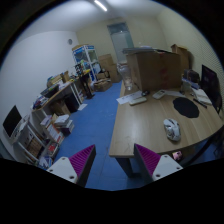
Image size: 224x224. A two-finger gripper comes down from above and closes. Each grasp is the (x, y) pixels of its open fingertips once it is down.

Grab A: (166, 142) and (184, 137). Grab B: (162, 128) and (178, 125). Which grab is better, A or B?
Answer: B

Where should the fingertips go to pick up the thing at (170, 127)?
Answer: [[165, 135], [181, 131]]

